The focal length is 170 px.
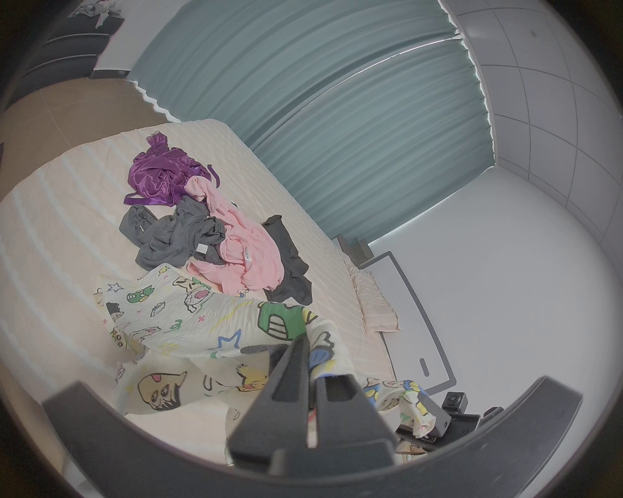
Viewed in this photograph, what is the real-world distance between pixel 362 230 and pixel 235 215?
1.79m

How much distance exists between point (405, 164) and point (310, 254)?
1428 millimetres

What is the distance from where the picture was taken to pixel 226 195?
57.5cm

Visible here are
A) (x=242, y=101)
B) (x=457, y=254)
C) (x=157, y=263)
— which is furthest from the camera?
(x=457, y=254)

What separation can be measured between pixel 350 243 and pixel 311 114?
1.54 meters

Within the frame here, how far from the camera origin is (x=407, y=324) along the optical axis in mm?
1265

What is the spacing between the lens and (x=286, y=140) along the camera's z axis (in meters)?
1.29

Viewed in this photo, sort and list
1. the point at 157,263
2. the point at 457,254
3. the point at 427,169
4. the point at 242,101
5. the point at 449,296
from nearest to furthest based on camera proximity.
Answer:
the point at 157,263 → the point at 242,101 → the point at 449,296 → the point at 457,254 → the point at 427,169

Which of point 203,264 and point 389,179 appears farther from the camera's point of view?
point 389,179

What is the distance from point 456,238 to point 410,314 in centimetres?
93.8

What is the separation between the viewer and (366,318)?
1175 mm

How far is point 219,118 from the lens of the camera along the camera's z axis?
110.4 centimetres

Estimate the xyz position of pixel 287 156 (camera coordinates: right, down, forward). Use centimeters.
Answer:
(-21.0, -83.2, 139.1)

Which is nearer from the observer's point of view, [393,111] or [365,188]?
[393,111]

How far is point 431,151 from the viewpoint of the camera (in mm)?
1381

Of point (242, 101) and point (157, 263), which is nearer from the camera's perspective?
point (157, 263)

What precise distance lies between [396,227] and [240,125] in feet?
6.71

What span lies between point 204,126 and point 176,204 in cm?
66.8

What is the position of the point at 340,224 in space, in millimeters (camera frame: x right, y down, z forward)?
(354, -285, 1943)

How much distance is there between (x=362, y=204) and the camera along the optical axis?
1780 millimetres

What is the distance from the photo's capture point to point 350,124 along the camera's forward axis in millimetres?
1231

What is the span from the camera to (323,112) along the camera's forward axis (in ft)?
3.79

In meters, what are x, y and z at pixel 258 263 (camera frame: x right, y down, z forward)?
(-0.144, 0.039, 0.452)
